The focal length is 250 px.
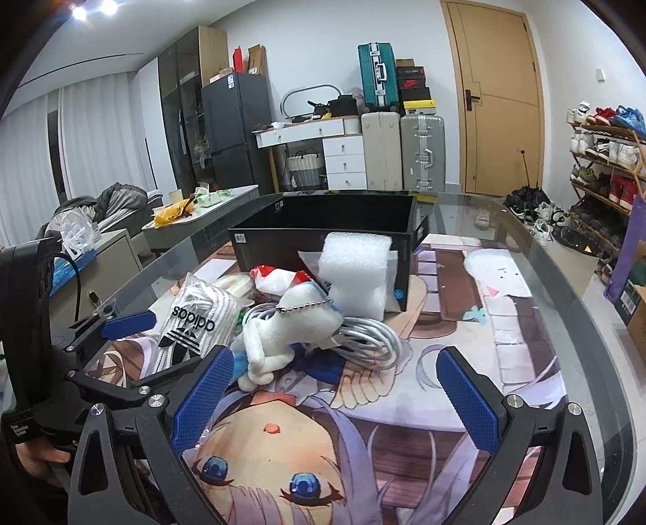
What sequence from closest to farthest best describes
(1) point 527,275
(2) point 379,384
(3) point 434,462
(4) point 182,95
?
(3) point 434,462
(2) point 379,384
(1) point 527,275
(4) point 182,95

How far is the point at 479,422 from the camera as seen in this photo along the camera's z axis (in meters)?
0.06

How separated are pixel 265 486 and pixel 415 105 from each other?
2162 millimetres

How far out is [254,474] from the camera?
0.343 feet

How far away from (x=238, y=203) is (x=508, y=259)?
129.2cm

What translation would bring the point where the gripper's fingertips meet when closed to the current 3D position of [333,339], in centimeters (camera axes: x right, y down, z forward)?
(-0.2, 0.1, 2.3)

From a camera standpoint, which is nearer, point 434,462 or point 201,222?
point 434,462

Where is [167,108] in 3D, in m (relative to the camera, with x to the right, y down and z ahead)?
(-2.017, -2.071, 1.921)

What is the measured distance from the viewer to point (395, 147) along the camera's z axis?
169.6 cm

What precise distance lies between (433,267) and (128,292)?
0.47 m

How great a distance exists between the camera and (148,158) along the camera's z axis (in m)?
2.35

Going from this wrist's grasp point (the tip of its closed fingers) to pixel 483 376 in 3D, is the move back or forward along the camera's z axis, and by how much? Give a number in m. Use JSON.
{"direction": "back", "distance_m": 0.054}

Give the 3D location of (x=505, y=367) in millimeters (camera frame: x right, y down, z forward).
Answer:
(128, 66, 146)

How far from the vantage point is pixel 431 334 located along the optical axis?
0.614 feet

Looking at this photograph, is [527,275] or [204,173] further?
[204,173]

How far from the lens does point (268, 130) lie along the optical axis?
6.198ft

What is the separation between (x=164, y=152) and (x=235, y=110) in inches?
51.77

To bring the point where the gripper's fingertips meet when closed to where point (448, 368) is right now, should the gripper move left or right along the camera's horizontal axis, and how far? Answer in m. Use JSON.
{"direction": "right", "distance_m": 0.047}

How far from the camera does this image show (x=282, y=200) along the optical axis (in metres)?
0.32

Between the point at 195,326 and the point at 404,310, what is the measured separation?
0.17 m

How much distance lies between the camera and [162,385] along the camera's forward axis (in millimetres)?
105

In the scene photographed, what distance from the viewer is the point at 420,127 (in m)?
1.52

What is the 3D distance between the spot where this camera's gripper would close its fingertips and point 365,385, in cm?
4.8

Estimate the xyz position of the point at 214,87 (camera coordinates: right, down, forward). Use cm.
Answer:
(-119.0, -190.3, 167.1)

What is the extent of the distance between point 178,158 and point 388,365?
327.6cm

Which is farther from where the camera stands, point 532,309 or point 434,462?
point 532,309

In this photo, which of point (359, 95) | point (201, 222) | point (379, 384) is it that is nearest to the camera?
point (379, 384)
